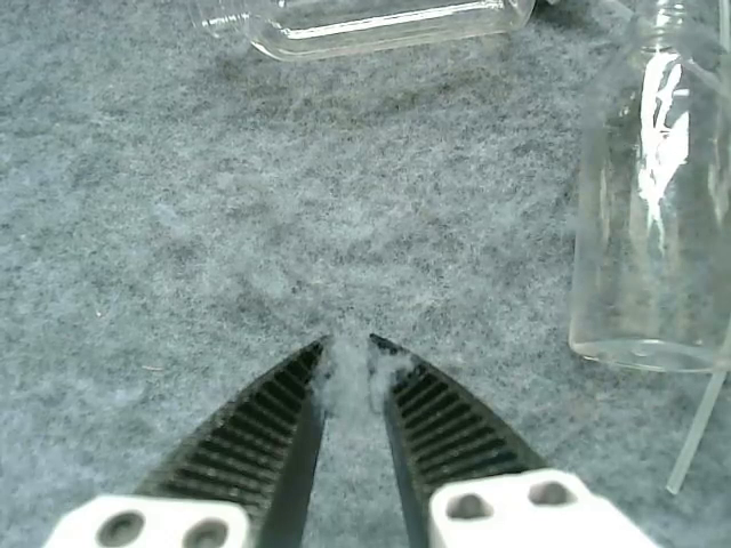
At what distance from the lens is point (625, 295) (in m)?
0.132

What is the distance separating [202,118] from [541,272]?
12.9 cm

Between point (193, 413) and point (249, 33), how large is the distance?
0.424 feet

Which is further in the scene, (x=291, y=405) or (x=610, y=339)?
(x=610, y=339)

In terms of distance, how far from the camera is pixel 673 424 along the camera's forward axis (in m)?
0.149

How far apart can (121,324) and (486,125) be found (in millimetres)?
138

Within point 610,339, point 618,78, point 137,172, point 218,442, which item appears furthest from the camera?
point 137,172

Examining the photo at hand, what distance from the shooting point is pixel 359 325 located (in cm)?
16.1

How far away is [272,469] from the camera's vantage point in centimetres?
9.0

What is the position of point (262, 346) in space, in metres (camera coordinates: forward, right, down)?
(0.160, -0.032, 0.023)

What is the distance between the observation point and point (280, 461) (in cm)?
9.2

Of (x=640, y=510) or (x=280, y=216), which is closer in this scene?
(x=640, y=510)

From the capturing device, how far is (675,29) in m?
0.153

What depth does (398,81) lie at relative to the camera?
18.6 cm

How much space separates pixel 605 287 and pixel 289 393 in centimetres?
8.6

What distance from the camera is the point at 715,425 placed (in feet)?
0.486

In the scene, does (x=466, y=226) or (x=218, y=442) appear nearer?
(x=218, y=442)

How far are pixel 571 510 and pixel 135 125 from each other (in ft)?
0.594

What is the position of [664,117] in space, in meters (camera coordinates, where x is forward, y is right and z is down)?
(0.141, 0.081, -0.043)

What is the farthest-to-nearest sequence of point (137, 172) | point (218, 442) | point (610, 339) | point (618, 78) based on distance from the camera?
1. point (137, 172)
2. point (618, 78)
3. point (610, 339)
4. point (218, 442)

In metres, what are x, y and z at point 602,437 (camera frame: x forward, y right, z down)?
(0.148, 0.068, 0.047)

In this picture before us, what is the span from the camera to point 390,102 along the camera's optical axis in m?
0.183

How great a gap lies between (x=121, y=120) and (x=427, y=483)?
16.7cm
